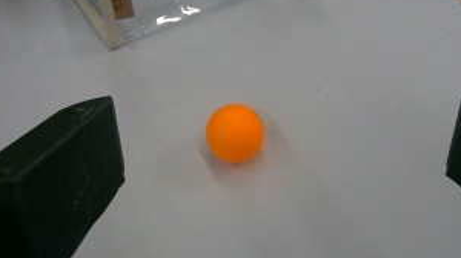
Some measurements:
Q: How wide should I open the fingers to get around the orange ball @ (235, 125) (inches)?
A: 1.5 inches.
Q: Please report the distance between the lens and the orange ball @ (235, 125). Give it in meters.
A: 0.216 meters.
